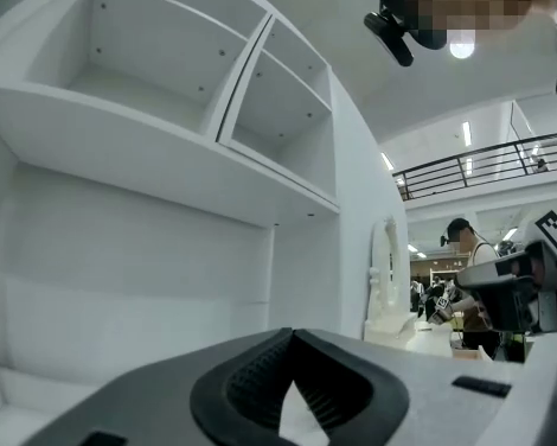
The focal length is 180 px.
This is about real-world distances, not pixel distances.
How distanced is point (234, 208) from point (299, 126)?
0.34 m

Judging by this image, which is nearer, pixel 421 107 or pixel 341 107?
pixel 341 107

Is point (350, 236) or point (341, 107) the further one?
point (341, 107)

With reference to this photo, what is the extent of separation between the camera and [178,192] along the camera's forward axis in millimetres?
352

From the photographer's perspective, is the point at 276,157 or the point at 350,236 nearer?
the point at 276,157

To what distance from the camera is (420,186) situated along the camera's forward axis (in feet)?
11.74

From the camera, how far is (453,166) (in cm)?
294.3

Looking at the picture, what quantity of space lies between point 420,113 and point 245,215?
17.984 ft

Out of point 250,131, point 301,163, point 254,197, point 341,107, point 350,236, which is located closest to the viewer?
point 254,197

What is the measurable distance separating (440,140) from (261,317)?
616.9cm

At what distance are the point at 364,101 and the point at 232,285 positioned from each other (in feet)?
19.63

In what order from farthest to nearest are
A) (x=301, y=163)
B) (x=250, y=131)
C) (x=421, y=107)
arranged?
(x=421, y=107)
(x=250, y=131)
(x=301, y=163)

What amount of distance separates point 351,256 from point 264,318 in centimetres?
56.0

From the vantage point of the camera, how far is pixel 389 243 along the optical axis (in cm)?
129.8

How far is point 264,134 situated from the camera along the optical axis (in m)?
0.60

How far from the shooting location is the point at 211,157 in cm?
23.8

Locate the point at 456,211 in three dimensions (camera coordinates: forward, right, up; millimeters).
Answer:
(2653, 3554, 337)

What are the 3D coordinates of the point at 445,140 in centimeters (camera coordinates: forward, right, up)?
(365.3, 452.9, 246.3)

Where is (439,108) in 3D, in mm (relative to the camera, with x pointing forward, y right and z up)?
(3124, 3856, 2997)

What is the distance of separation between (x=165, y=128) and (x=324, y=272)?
381 mm

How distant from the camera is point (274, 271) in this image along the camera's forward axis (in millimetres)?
527

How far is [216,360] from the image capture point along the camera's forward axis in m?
0.07

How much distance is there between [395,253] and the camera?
128.3 cm
